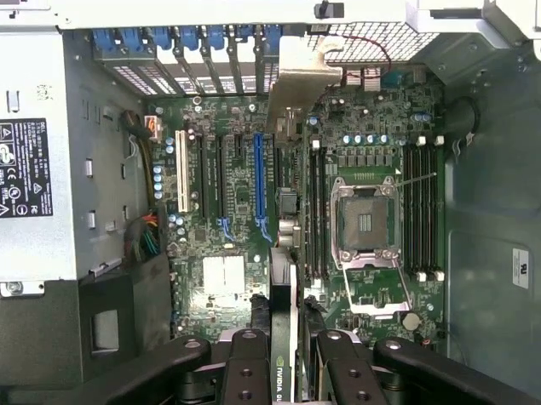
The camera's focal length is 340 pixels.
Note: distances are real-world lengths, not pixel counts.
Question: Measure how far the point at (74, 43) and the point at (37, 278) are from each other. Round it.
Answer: The point at (37, 278) lies at a distance from the point at (74, 43) of about 0.16 metres.

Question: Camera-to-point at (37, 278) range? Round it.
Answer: Measured from the camera, the point at (37, 278) is 0.22 metres away.

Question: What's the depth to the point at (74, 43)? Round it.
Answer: The point at (74, 43) has a depth from the camera of 0.23 metres.

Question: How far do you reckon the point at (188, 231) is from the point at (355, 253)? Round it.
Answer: Between the point at (188, 231) and the point at (355, 253), the distance is 0.19 metres.

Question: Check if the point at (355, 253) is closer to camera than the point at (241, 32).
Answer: No

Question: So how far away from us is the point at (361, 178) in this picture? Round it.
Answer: The point at (361, 178) is at a depth of 0.37 metres.

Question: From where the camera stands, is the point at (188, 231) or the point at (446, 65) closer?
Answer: Of the two, the point at (188, 231) and the point at (446, 65), the one nearest the camera is the point at (446, 65).

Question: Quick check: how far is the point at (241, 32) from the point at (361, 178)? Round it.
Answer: Taking depth into account, the point at (241, 32) and the point at (361, 178) are 0.20 metres apart.

